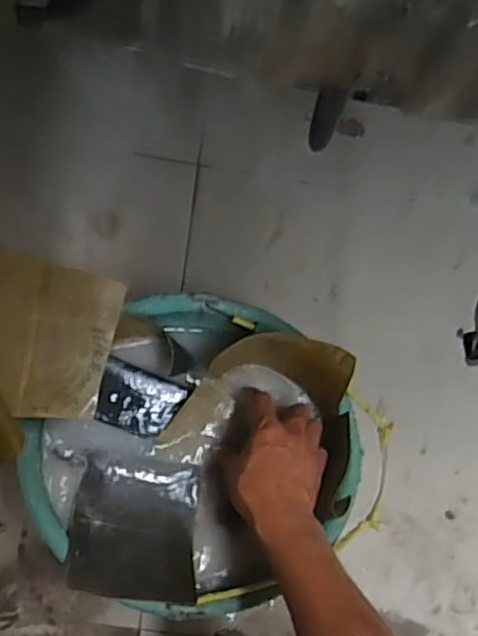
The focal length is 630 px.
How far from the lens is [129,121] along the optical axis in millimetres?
883

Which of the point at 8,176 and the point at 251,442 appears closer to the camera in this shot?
the point at 251,442

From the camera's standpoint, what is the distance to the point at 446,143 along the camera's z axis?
100.2cm

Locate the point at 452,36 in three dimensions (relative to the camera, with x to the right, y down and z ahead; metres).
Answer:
(0.124, -0.165, 0.449)

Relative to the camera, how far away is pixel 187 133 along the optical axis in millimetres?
899

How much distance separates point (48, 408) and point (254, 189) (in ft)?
1.640

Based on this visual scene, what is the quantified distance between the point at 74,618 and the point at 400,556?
0.406m

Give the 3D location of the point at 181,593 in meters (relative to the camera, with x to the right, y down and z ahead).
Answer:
(-0.047, 0.234, 0.507)

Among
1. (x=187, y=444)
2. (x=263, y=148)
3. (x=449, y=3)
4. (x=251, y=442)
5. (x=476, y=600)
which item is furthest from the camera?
(x=263, y=148)

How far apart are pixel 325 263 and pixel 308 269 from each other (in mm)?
24

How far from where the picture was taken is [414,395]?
845mm

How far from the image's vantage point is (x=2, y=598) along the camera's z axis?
659 mm

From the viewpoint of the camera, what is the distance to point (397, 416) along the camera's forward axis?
32.99 inches

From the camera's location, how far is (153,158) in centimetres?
87.5

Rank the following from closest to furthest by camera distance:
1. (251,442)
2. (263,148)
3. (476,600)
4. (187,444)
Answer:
(251,442), (187,444), (476,600), (263,148)

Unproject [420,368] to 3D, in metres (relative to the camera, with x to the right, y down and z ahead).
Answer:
(0.228, 0.070, 0.853)

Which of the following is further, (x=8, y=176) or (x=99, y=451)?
(x=8, y=176)

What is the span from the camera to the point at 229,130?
34.82 inches

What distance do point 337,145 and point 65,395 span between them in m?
0.601

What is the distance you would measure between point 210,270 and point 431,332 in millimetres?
295

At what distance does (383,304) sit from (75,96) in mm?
484

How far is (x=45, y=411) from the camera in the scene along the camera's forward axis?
1.540 feet

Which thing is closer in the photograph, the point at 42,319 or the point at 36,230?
the point at 42,319
